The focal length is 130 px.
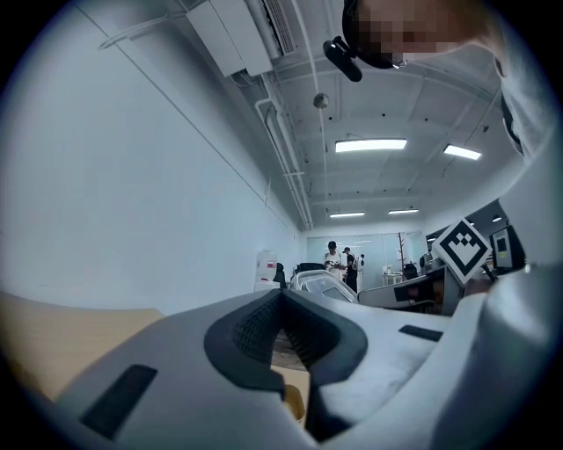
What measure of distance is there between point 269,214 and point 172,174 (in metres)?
1.794

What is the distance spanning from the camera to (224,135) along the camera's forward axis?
1262 millimetres

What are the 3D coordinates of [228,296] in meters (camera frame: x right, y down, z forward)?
(-0.537, 0.729, 1.222)

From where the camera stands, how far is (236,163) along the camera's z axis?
1486mm

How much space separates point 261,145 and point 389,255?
17.533ft

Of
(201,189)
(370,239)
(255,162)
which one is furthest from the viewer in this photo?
(370,239)

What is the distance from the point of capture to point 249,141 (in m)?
1.813

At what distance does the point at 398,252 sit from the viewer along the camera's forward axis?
3.931m

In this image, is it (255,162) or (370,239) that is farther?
(370,239)

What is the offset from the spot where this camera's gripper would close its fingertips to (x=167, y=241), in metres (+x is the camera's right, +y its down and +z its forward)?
(-0.740, 0.048, 0.600)

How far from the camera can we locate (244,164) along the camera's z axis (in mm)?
1660

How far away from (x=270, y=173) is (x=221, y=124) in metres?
1.494

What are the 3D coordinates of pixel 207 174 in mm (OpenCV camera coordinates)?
(-654, -458, 1058)

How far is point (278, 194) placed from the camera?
2993 mm

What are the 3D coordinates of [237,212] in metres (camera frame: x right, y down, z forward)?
(-0.500, -0.158, 1.513)

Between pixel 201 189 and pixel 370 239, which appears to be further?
pixel 370 239

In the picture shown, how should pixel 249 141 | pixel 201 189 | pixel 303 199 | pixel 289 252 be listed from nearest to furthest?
pixel 201 189
pixel 249 141
pixel 303 199
pixel 289 252

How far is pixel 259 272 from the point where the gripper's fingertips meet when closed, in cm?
185.8

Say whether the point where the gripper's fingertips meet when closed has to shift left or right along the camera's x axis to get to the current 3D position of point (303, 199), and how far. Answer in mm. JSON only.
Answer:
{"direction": "right", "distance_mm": 557}

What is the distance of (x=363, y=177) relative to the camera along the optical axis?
11.707 feet

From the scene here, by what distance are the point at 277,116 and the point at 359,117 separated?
5.761 feet

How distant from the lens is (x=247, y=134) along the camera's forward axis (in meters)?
1.758

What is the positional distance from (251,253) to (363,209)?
4814 millimetres

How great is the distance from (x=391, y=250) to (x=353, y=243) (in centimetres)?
150.4

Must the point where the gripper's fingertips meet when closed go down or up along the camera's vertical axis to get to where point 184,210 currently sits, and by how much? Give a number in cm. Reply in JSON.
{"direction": "up", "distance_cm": 16.5}

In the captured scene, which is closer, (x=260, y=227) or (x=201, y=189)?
(x=201, y=189)

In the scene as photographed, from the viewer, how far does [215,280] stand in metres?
1.086
